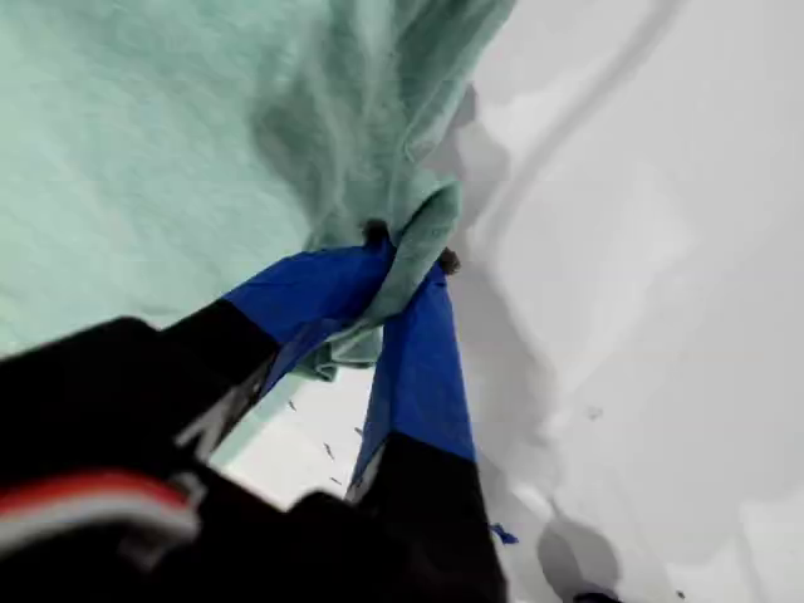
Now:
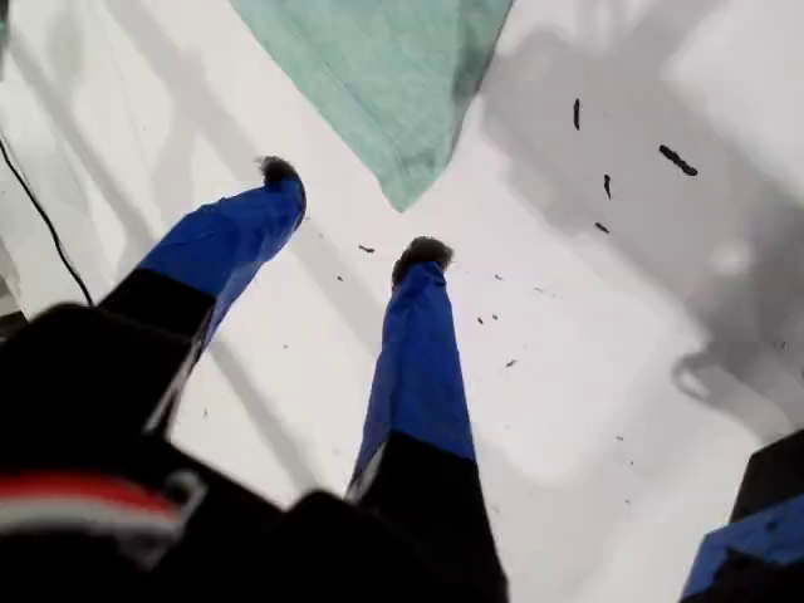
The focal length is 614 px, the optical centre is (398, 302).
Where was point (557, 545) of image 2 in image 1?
out of view
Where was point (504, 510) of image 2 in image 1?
out of view
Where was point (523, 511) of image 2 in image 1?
out of view
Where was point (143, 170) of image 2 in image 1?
out of view
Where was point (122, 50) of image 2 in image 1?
out of view
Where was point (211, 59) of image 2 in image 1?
out of view
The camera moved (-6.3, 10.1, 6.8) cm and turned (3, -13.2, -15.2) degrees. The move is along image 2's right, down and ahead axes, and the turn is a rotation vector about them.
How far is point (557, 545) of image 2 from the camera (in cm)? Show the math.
Same point in image 1: out of view, so can't triangulate
Depth ≈ 29.5 cm
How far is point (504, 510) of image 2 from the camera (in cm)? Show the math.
Same point in image 1: out of view, so can't triangulate
Depth ≈ 30.7 cm
